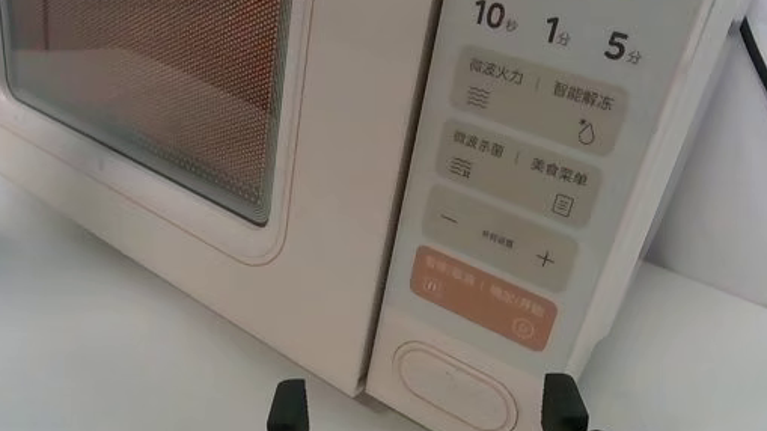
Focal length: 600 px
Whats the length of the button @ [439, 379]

It's 5.7 cm long.

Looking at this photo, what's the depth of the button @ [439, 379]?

The depth is 25.1 cm.

